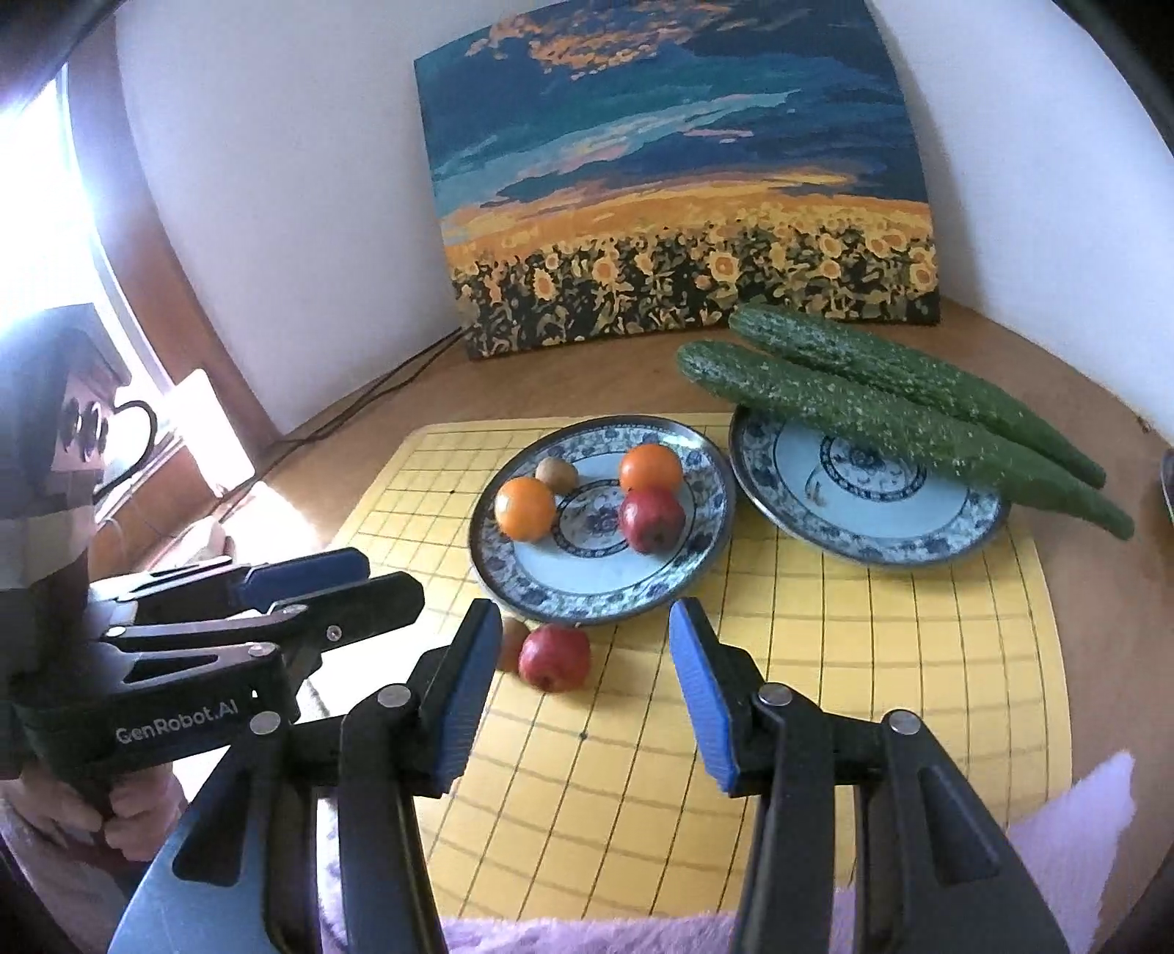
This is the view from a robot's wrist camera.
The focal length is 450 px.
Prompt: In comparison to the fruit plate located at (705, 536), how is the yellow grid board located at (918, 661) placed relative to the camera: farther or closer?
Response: closer

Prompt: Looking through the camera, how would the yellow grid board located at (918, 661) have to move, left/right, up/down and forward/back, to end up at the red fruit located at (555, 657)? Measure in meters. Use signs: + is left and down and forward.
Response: [0.155, -0.007, 0.024]

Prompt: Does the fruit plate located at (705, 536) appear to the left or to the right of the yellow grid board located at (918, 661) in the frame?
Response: left

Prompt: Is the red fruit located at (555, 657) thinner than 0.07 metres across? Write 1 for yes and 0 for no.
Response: 1

